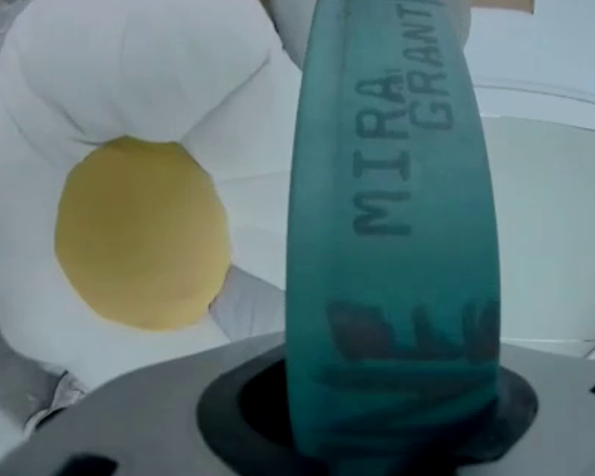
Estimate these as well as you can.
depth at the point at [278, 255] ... 61.0 cm
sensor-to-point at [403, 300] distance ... 5.3 cm
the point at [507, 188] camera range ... 73.9 cm
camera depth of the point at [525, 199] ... 71.1 cm
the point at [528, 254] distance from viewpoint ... 84.7 cm
